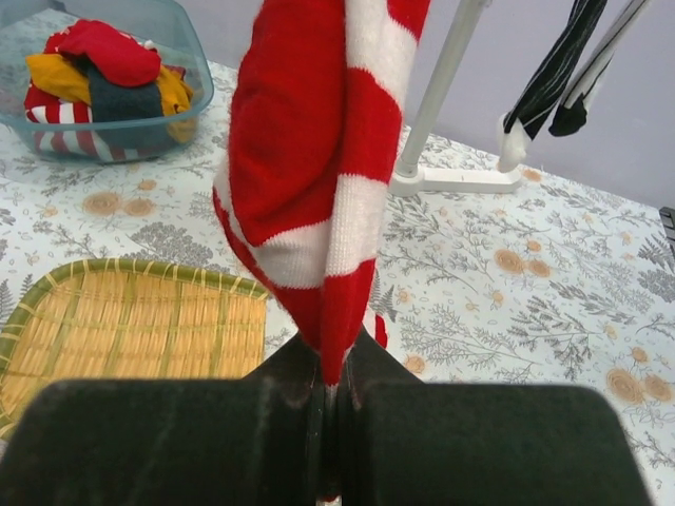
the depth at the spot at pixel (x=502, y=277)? 505 millimeters
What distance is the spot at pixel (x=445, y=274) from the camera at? 493 millimeters
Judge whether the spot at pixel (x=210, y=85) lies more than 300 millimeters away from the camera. yes
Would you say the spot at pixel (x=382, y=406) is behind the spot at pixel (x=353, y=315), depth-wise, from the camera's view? no
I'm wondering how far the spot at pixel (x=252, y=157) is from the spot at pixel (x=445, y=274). 438 millimeters
